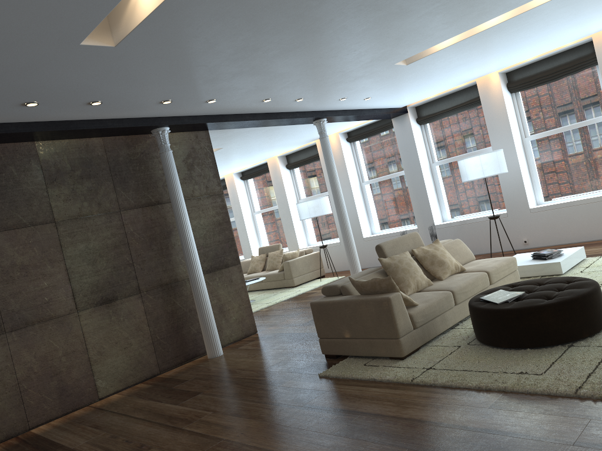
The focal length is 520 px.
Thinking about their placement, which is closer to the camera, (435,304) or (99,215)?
(435,304)

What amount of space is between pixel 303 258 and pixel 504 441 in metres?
8.48

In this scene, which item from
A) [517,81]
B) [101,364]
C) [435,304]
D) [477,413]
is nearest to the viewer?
[477,413]

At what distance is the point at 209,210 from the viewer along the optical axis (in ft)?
23.1

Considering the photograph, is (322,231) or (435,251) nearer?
(435,251)

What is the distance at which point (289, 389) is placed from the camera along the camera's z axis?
14.9 ft

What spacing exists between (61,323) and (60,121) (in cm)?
213

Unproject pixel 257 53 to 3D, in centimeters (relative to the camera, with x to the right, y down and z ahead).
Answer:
(-40, -159, 482)

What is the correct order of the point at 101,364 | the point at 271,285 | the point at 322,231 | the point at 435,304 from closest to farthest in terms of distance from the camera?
1. the point at 435,304
2. the point at 101,364
3. the point at 271,285
4. the point at 322,231

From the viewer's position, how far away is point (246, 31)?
4.20m

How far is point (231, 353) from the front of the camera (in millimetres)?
6431

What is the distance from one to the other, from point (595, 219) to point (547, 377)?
218 inches

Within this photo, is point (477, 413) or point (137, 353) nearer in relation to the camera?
point (477, 413)

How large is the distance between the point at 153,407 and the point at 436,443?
9.83 ft

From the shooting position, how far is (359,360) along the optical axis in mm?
4828

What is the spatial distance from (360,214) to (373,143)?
1.54 meters

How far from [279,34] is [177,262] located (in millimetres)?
3301

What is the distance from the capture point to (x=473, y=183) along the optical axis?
31.7ft

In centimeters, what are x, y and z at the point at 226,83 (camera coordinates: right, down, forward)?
(-79, -151, 553)

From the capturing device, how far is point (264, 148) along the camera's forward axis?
10.8 metres

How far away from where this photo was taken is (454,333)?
4.93 metres

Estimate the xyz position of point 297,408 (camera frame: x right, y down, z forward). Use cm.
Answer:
(-3, 142, 404)

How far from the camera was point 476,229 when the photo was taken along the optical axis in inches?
371
